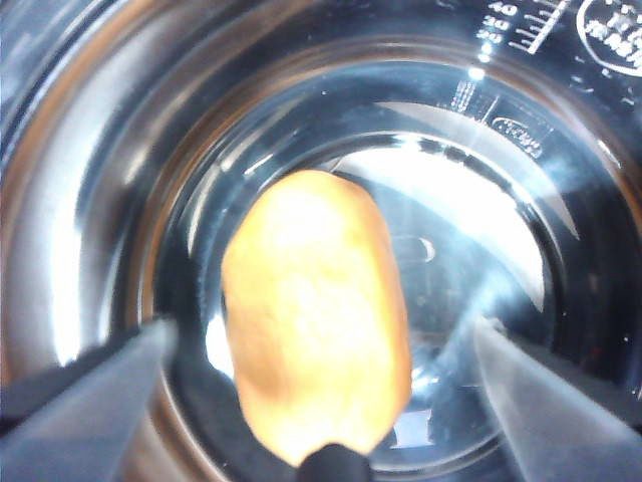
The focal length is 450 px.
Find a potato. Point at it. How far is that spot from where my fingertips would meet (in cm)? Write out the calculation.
Where the fingertips would meet: at (328, 326), depth ≈ 13.4 cm
Potato: at (317, 323), depth ≈ 12.3 cm
Forward = object depth - fingertip depth = 12.3 - 13.4 = -1.1 cm
Right of the fingertips ≈ -0.3 cm
Down from the fingertips ≈ -0.3 cm
Total distance = √(forward² + right² + down²) = √((-1.1)² + (-0.3)² + (-0.3)²) = 1.2 cm
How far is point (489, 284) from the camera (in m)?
0.19
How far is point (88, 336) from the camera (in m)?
0.14
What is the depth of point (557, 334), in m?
0.18
